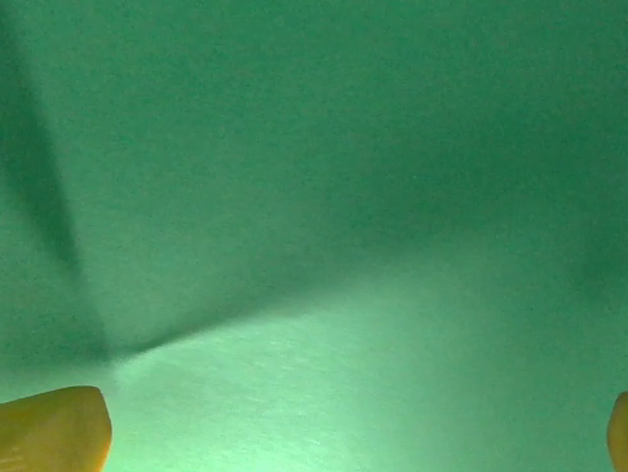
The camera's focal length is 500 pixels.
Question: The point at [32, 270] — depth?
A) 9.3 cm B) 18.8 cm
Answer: A) 9.3 cm

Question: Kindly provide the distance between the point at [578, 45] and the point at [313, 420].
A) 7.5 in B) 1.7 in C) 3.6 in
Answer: C) 3.6 in

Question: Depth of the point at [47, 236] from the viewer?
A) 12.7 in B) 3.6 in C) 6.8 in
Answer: B) 3.6 in

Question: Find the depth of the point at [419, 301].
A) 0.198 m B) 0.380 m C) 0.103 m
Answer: C) 0.103 m

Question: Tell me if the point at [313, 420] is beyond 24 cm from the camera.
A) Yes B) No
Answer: B) No

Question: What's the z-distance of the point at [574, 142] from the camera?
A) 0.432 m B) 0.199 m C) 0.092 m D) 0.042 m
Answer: C) 0.092 m

